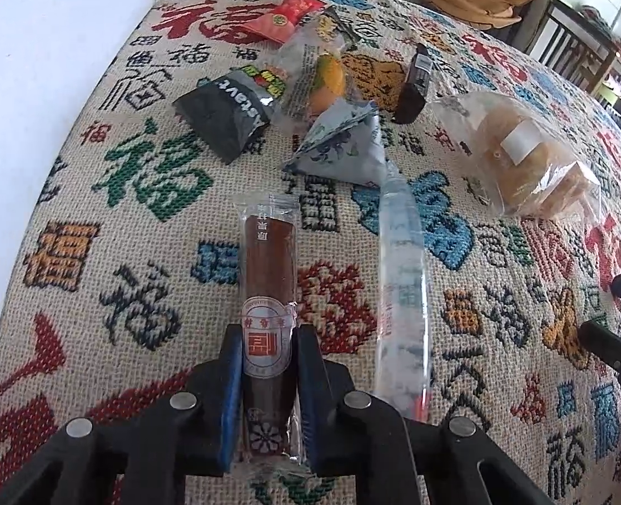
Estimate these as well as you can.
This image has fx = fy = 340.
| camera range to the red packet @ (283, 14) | 239 mm |
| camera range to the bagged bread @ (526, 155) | 168 mm |
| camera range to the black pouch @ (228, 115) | 165 mm |
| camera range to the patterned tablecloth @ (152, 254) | 133 mm |
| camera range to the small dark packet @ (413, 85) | 206 mm |
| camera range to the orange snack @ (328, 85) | 193 mm |
